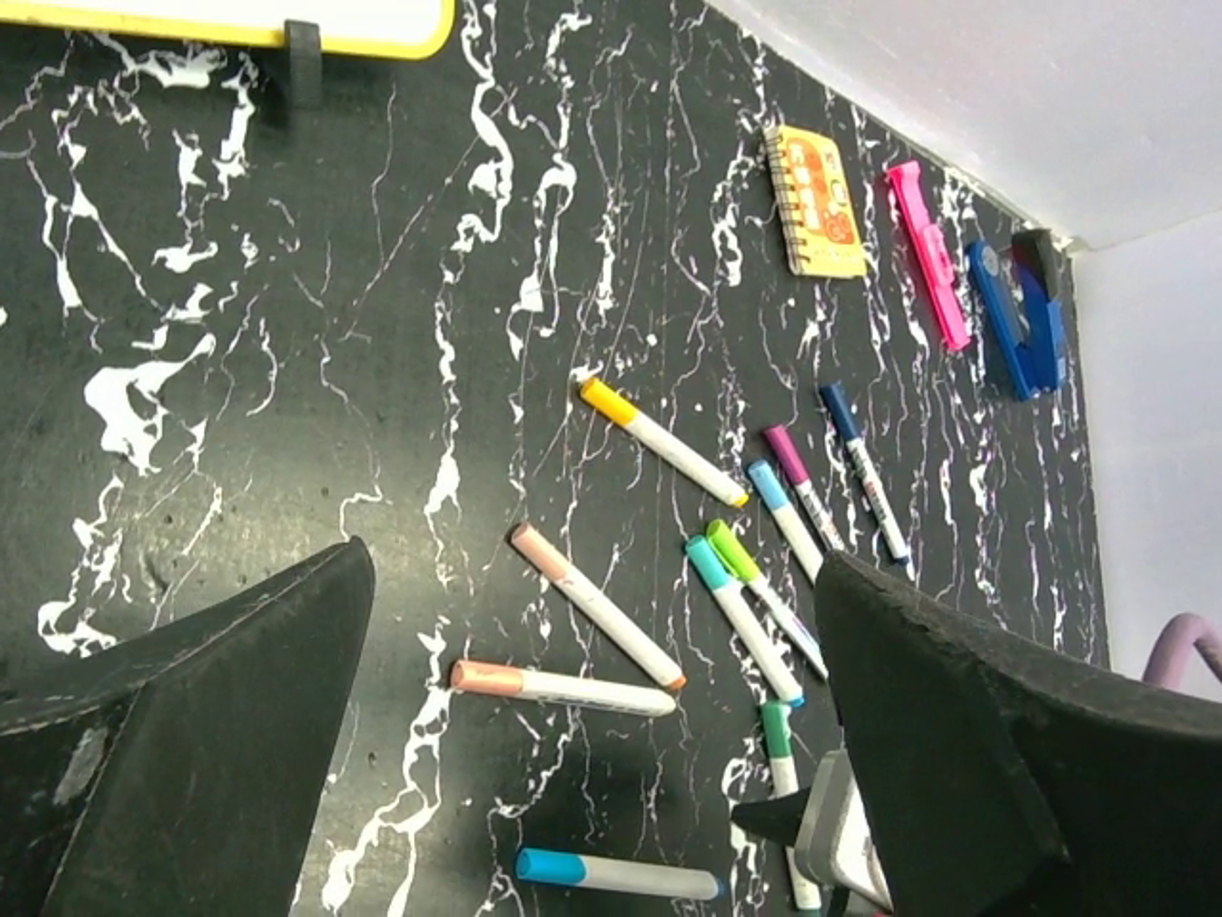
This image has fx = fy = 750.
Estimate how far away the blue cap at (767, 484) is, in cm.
46.5
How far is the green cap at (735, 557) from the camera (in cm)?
45.4
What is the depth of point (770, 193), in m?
0.511
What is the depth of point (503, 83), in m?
0.389
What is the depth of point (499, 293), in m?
0.368
